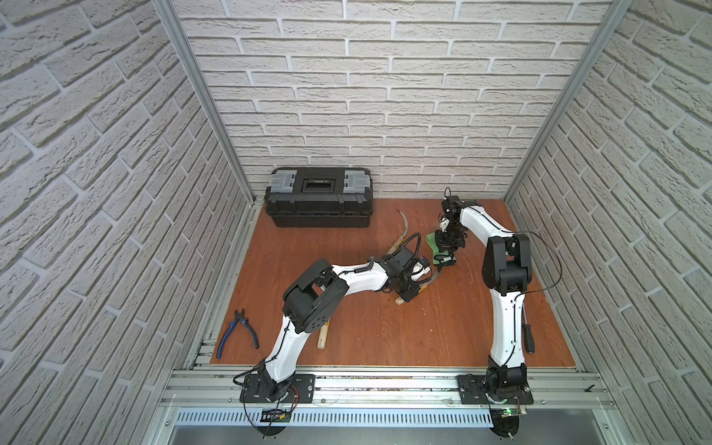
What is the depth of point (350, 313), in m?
0.90
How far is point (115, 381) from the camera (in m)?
0.60
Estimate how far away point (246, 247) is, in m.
1.08
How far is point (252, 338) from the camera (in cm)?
83.5
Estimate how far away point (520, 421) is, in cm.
72.0
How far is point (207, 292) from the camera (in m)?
0.94
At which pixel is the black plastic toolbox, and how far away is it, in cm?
(296, 196), 99.7 cm
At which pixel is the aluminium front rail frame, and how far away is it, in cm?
(427, 390), 77.2 cm
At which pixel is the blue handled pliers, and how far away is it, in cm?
(239, 317), 87.6 cm
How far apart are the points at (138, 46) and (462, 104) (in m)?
0.93
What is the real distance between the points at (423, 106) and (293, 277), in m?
0.77
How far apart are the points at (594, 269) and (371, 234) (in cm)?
73.0
